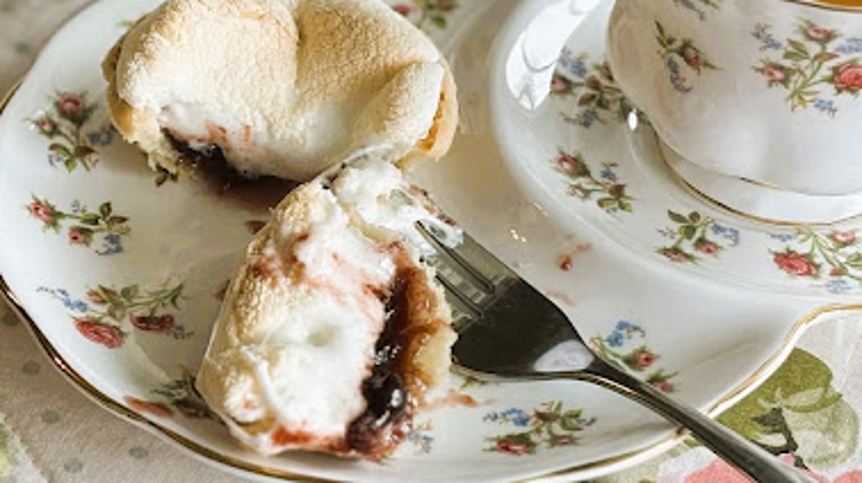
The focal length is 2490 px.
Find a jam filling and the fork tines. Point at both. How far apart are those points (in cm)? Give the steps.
Jam filling: at (386, 379), depth ≈ 41.9 cm
Fork tines: at (466, 269), depth ≈ 44.5 cm
Gap in the image plane ≈ 2.3 cm
Depth gap = 44.5 - 41.9 = 2.6 cm
Total distance = √(gap in the image plane² + depth gap²) = √(2.3² + 2.6²) = 3.5 cm
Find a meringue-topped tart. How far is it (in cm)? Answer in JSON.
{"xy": [277, 80], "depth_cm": 46.5}
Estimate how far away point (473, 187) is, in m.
0.472
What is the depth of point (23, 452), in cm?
43.6
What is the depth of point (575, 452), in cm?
41.2
